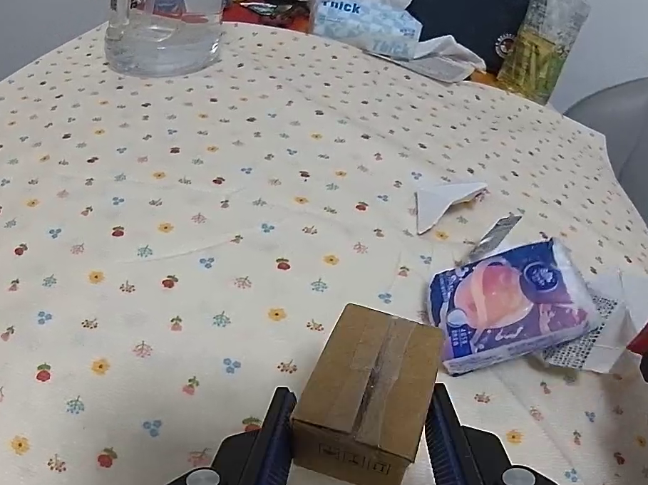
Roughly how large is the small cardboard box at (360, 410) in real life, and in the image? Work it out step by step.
Real span ≈ 4.9 cm
Edge pixels: (340, 479), (390, 315)
Span in pixels = √((390 − 340)² + (479 − 315)²) = 171 px
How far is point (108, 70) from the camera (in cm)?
32.9
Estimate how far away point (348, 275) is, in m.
0.220
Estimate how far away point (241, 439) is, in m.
0.092
